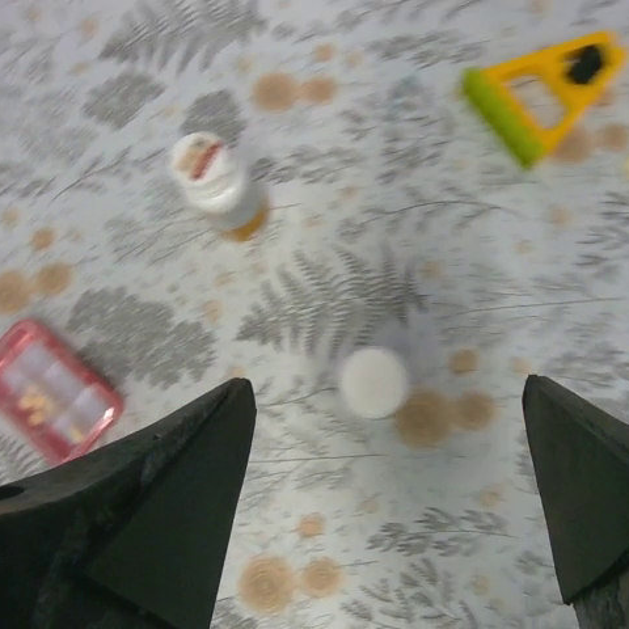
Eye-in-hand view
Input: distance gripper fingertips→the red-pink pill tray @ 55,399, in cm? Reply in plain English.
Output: Straight-line range from the fingertips to the red-pink pill tray @ 55,399: 40.7cm.
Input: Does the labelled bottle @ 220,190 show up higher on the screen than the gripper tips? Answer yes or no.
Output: Yes.
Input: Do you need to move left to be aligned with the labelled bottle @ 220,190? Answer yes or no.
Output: Yes.
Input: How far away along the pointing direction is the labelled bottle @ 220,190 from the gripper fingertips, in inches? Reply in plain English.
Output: The remaining forward travel before the fingers are even with the labelled bottle @ 220,190 is 9.4in.
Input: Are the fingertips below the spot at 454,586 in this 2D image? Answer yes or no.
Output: No.
